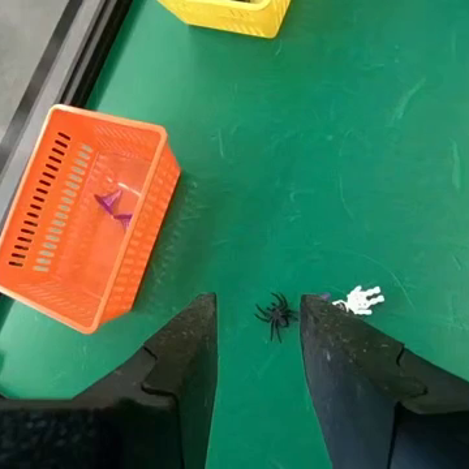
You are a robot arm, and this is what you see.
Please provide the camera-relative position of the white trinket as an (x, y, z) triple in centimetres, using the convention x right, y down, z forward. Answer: (9.3, 4.2, 27.5)
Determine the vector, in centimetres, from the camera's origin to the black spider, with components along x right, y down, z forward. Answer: (4.0, 5.3, 30.0)
